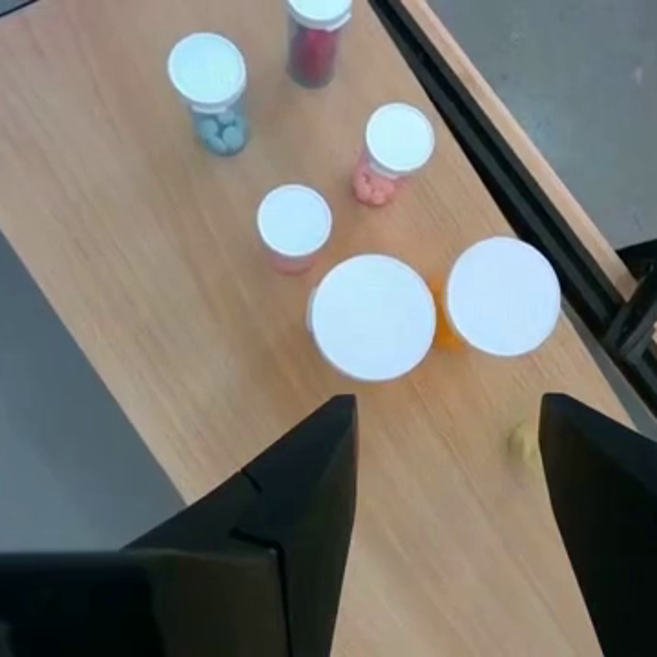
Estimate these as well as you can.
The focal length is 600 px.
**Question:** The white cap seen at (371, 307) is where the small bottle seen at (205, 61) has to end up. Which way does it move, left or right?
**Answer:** right

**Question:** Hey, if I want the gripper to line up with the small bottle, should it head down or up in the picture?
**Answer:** up

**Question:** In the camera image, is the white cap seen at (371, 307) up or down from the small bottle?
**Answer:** down

